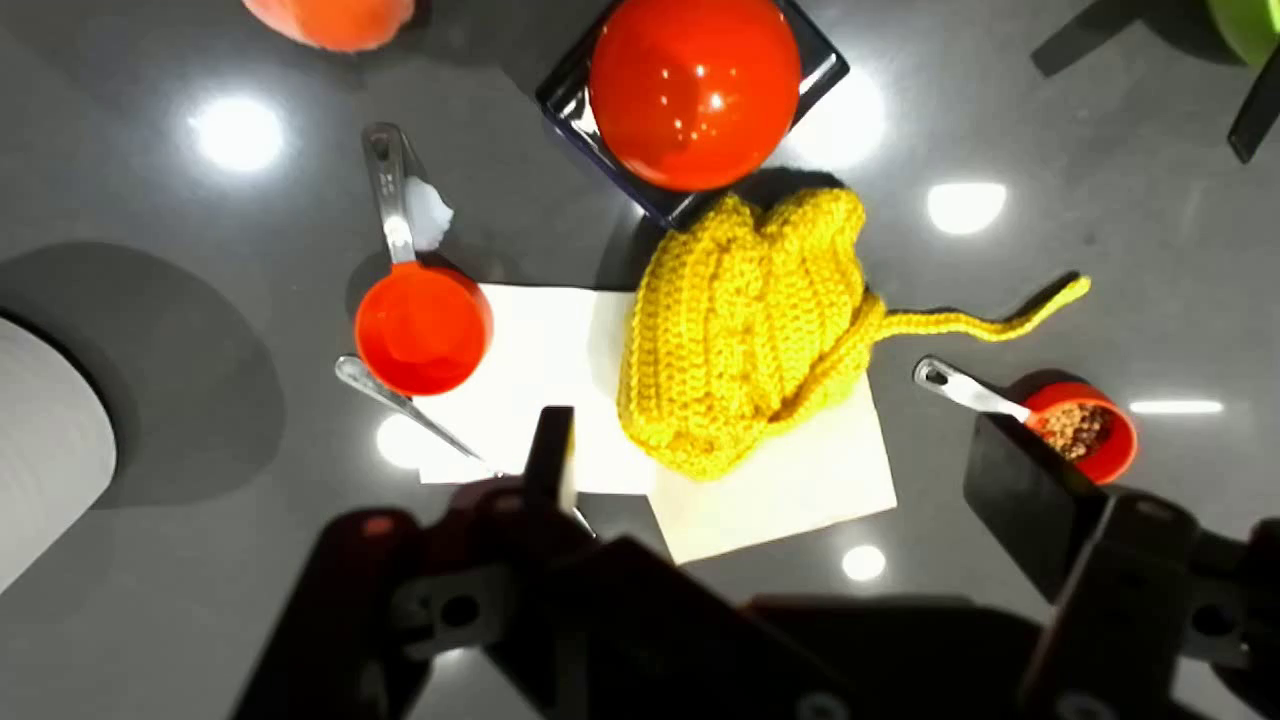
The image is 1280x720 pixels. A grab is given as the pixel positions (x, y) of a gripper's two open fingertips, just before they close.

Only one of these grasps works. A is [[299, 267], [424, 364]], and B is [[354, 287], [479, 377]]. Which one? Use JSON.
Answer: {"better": "B", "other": "finger_hits_object"}

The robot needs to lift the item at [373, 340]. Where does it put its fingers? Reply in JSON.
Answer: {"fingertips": [[350, 294], [499, 274]]}

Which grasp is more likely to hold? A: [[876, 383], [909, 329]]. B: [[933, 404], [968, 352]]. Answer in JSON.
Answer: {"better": "B", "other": "misses"}

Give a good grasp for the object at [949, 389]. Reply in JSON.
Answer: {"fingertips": [[937, 405], [970, 355]]}

